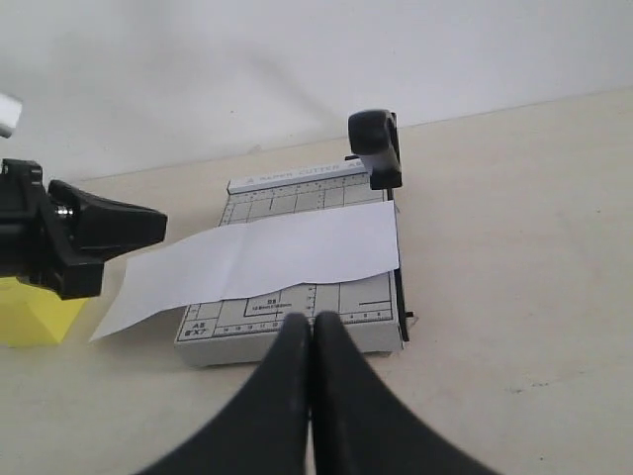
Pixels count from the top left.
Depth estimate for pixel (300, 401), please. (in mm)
Maybe 80 millimetres.
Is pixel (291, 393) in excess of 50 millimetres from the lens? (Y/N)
Y
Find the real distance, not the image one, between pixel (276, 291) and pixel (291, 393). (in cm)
About 32.9 centimetres, straight-line.
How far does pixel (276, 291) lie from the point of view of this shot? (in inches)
Somewhere near 16.0 inches.
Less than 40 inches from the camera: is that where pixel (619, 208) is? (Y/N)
Y
